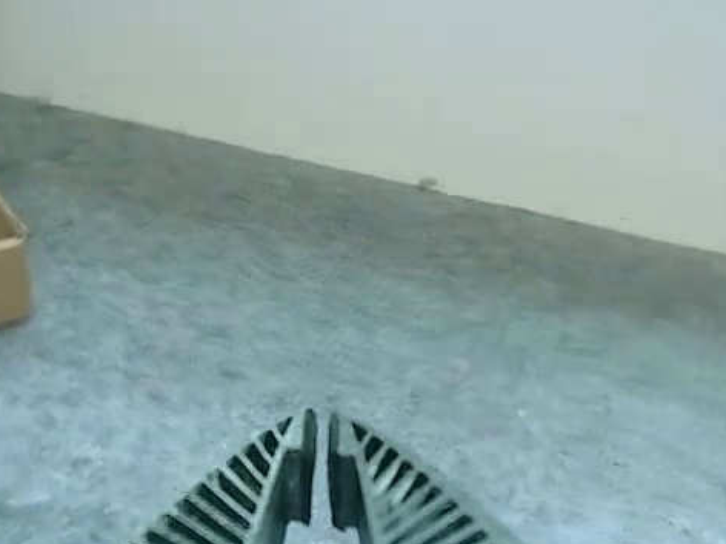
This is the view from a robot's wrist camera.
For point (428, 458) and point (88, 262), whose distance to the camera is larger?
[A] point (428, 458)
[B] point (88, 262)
[B]
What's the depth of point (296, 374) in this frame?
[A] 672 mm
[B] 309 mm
[B]
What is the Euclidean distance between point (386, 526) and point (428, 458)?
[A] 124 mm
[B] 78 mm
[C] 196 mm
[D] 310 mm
[C]
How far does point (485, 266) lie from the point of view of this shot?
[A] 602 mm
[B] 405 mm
[B]
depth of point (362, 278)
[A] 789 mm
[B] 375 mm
[B]
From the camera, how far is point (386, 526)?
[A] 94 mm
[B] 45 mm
[A]
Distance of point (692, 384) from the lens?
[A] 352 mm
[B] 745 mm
[A]
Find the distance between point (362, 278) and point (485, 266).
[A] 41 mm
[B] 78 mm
[B]
